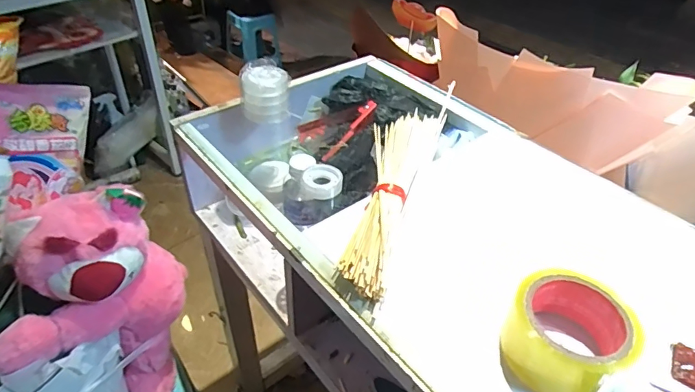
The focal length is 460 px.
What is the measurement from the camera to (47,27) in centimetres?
135.7

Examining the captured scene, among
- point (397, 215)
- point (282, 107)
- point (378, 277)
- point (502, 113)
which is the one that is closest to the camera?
point (378, 277)

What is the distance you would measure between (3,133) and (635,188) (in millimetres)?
1232

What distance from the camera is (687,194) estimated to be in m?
1.042

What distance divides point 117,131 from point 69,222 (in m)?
1.366

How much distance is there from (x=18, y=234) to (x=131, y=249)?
0.105m

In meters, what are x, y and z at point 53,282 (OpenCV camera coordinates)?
(-0.305, 0.089, 0.477)

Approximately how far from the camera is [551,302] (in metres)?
0.429

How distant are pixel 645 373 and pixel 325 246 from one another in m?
0.316

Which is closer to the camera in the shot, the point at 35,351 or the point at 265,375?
the point at 35,351

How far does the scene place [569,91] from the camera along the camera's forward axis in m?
0.801

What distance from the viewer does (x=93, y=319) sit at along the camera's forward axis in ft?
1.631

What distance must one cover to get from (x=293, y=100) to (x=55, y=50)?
1051mm

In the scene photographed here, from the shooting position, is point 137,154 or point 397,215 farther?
point 137,154

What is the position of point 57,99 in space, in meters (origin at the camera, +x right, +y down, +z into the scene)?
(-0.329, -0.110, 0.522)

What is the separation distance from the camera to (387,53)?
1.481m

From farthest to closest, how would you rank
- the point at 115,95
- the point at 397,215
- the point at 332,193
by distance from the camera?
the point at 115,95
the point at 332,193
the point at 397,215

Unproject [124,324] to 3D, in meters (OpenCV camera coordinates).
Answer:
(-0.260, 0.149, 0.536)

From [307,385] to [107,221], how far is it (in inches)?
31.99

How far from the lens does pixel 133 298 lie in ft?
1.735

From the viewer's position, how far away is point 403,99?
2.470 feet

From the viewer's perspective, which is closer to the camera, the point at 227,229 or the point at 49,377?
the point at 49,377

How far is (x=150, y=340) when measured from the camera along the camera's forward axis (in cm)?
59.8
